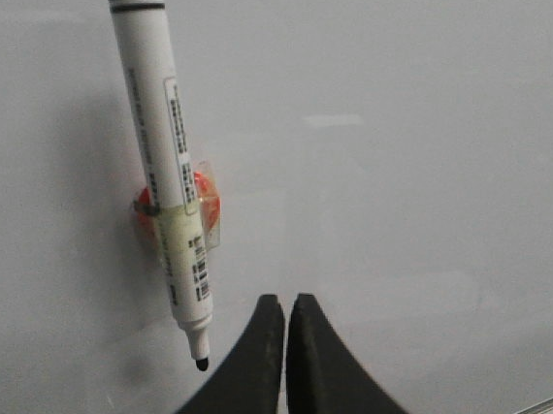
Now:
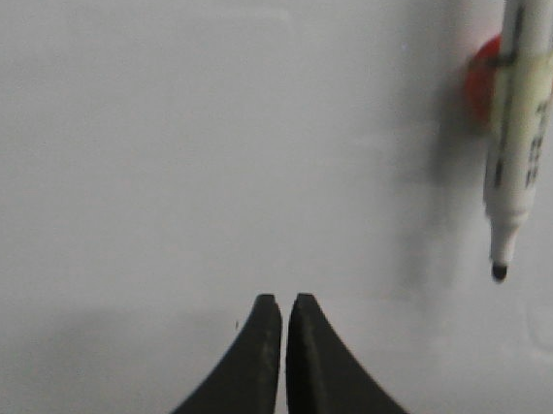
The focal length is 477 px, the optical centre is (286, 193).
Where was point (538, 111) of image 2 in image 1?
[191, 245]
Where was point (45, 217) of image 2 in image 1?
out of view
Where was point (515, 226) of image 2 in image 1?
[201, 330]
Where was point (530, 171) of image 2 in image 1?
[198, 288]
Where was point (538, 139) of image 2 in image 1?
[198, 263]
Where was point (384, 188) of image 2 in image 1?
[98, 308]
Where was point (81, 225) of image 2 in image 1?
out of view
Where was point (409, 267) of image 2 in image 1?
[142, 364]
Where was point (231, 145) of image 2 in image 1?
out of view
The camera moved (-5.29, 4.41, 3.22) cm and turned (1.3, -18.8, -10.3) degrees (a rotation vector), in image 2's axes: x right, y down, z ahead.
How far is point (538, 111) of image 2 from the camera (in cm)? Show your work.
Same point in image 1: (191, 245)
Lens distortion: small
With the camera's turn undone = (191, 245) rotated by (-1.3, 18.8, 10.3) degrees = (340, 252)
Shift in x = 340 − 538 = -198 px
Pixels from centre = 340 − 286 = 54 px
Depth = (focal length × move right − pixels from centre × move ahead) ÷ shift = (477 × (-5.29) − 54 × 3.22) ÷ (-198) = (-2523.33 − 173.88) ÷ (-198) = -2697.21 ÷ (-198) = 13.6 cm
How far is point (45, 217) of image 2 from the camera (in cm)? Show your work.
Same point in image 1: out of view, so can't triangulate
Depth ≈ 18.0 cm
